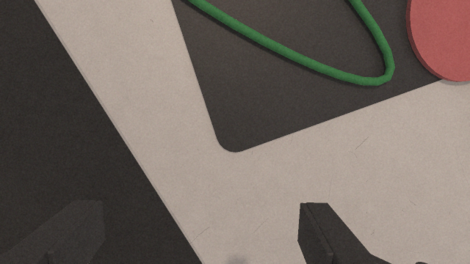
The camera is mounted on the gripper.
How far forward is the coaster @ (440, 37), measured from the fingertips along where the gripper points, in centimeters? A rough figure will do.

11 centimeters.

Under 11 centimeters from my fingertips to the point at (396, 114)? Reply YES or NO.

NO.

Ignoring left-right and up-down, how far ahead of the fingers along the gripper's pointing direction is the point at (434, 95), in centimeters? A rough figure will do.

11 centimeters.

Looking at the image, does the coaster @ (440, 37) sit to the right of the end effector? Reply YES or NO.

YES.

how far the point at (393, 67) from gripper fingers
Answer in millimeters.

174 millimeters.

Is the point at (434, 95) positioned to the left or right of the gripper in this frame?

Right.

